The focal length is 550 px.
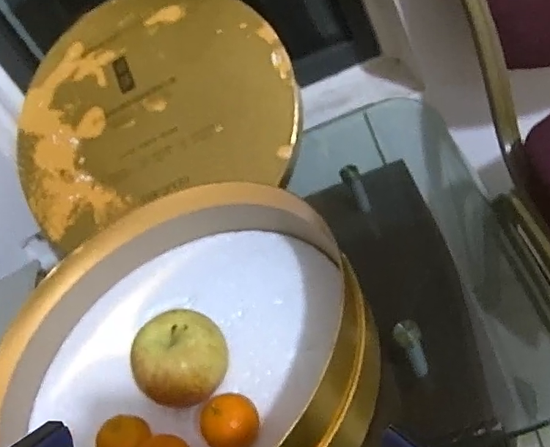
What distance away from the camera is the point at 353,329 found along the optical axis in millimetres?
360

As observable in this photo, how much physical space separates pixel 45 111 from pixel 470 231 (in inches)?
20.89

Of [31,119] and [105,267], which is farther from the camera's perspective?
[31,119]

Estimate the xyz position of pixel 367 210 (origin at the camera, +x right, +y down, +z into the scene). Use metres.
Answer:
(0.100, -0.015, 0.596)

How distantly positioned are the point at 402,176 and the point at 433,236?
0.107 m

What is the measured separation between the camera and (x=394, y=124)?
2.275 ft

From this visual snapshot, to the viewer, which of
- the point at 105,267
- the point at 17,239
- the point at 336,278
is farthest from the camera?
the point at 17,239

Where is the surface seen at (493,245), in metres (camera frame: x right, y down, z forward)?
(0.208, 0.015, 0.497)

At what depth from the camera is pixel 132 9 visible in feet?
2.123

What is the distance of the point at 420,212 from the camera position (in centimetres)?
56.6

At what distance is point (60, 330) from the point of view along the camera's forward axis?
565 mm

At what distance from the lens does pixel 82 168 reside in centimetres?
64.1

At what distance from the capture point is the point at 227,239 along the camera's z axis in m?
0.567

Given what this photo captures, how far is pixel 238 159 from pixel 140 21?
0.229 metres

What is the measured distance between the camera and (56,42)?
27.74 inches

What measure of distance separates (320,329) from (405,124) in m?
0.357

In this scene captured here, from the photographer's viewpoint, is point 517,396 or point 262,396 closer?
point 517,396

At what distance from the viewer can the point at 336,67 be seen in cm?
78.0

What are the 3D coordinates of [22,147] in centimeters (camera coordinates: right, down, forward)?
(-32.8, -11.0, 66.9)

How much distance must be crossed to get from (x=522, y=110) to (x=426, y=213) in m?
0.191

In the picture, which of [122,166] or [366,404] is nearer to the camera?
[366,404]

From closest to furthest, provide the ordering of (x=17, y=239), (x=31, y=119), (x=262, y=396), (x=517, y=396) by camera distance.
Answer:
(x=517, y=396)
(x=262, y=396)
(x=31, y=119)
(x=17, y=239)

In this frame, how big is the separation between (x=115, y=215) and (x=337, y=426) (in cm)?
39.1
